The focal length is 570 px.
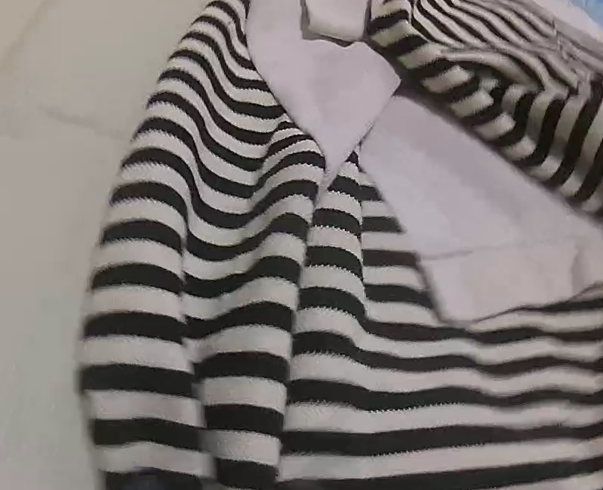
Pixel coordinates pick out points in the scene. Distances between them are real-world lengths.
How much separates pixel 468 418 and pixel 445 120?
15.8cm

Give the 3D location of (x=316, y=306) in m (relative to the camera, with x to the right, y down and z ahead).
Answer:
(0.005, 0.020, 0.187)

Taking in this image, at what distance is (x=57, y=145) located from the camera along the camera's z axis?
199 millimetres

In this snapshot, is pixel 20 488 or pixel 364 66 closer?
pixel 20 488

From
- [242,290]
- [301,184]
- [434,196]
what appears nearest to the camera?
[242,290]

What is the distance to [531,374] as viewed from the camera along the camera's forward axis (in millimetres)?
218

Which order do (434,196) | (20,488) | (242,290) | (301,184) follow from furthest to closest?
(434,196) → (301,184) → (242,290) → (20,488)

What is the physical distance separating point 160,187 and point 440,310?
0.116 metres

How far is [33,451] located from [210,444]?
0.177 feet

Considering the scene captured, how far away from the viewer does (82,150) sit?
20.2cm

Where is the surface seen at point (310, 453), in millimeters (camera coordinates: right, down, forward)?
(4, 63, 163)

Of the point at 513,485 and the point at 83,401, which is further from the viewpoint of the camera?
the point at 513,485

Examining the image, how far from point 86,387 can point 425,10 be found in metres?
0.267

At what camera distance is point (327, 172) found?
231 mm

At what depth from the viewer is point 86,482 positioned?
14.5 cm

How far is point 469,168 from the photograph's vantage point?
0.272m

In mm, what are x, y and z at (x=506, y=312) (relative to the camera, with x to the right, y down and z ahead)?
(89, 26, 231)

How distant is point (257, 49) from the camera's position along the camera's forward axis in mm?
266

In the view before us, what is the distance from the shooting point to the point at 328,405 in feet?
0.569

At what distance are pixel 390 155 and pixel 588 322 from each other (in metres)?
0.122

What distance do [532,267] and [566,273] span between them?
0.024 meters

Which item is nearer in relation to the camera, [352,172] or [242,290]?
[242,290]

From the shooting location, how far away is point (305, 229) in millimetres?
200
